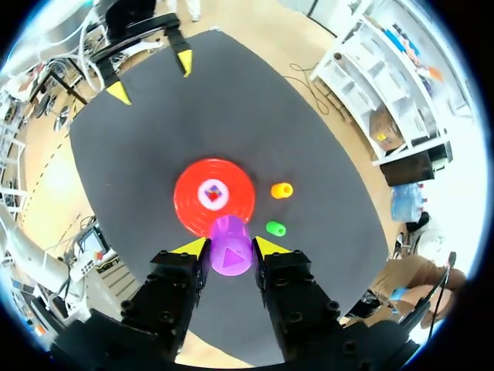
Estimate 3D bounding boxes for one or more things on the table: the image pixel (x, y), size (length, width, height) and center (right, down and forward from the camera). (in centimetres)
1. green plastic cylinder: [275, 228]; [2.5, 2.5, 5.4]; [6.0, 9.0, 34.1] cm

